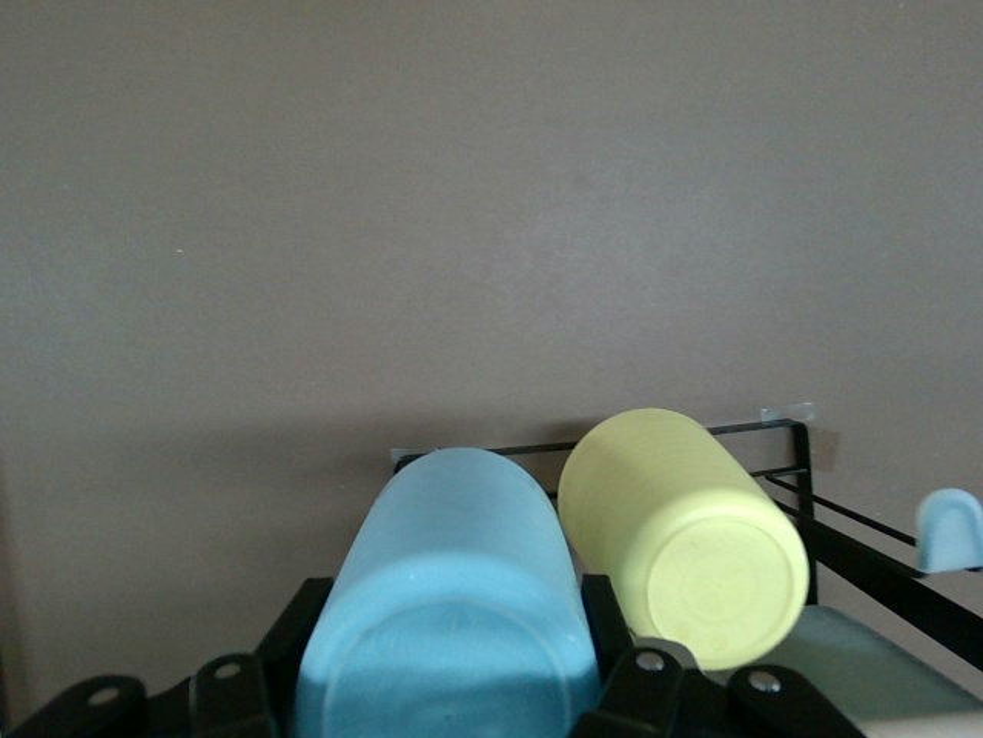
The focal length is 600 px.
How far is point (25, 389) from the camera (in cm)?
32.3
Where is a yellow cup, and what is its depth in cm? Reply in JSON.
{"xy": [664, 514], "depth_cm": 18.1}
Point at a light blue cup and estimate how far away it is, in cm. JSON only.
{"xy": [452, 631], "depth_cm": 11.2}
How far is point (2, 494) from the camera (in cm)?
32.6
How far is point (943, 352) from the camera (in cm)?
34.6
